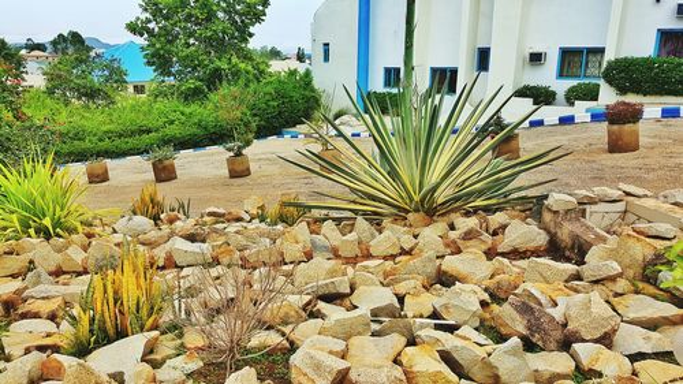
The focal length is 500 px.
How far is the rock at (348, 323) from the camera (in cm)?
182.3
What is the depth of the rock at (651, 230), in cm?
248.8
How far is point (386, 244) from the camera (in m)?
2.95
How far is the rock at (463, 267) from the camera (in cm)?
245.3
